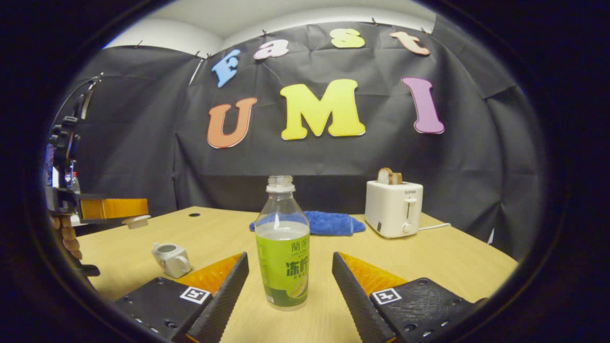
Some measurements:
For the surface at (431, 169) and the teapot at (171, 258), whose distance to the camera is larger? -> The surface at (431, 169)
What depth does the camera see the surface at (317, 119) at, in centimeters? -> 69.2 centimeters
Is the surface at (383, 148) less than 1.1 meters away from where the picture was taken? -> Yep
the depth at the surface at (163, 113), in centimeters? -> 82.9 centimeters
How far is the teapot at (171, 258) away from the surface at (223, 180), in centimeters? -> 67.3 centimeters
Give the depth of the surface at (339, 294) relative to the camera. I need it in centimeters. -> 18.6 centimeters
